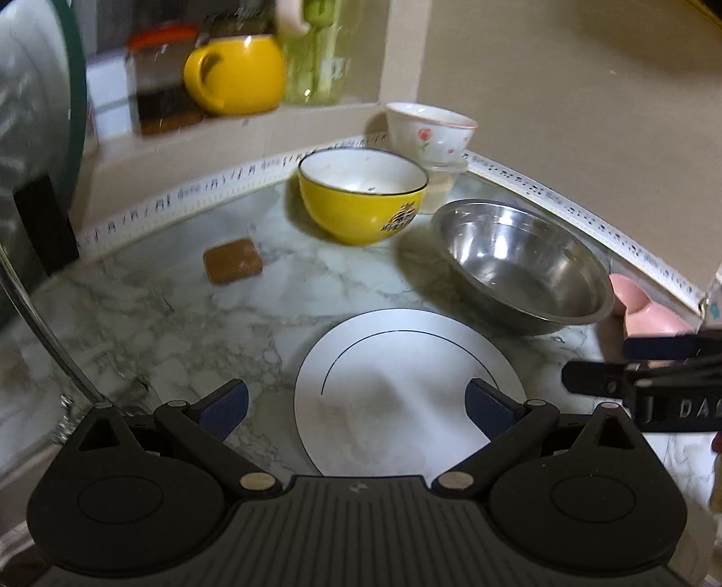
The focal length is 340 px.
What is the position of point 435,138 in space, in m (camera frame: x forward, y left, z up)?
(0.330, -0.085, 0.175)

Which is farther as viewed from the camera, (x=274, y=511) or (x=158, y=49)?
(x=158, y=49)

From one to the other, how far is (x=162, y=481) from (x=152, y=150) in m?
0.27

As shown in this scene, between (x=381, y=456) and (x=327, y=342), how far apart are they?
0.288 ft

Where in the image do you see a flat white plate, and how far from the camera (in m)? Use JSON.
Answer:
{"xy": [397, 389], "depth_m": 0.220}

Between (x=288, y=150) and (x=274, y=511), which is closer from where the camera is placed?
(x=274, y=511)

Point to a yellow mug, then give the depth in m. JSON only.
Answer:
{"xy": [235, 75], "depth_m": 0.249}

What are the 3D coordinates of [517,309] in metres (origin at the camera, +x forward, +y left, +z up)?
(0.225, -0.116, -0.006)

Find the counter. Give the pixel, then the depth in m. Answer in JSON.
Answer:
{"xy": [136, 289], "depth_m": 0.264}

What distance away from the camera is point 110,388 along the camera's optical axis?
0.640 ft

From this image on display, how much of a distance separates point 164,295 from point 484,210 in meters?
0.33

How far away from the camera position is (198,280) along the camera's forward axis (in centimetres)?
28.3

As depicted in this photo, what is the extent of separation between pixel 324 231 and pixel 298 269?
7.0 centimetres

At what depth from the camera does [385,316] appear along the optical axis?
0.26 metres

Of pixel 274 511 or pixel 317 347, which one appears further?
pixel 317 347

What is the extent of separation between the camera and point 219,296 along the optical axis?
0.896 ft

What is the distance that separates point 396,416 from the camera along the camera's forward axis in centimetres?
20.5

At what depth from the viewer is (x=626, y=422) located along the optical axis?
0.07 meters

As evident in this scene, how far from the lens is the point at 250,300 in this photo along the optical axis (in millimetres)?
275

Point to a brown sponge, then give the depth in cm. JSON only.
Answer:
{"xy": [233, 261], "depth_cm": 29.0}

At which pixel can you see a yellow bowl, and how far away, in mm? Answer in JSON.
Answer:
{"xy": [361, 194], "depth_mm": 271}

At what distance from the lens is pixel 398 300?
0.954 ft

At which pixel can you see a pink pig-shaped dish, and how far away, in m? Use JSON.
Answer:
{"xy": [641, 307], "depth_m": 0.293}
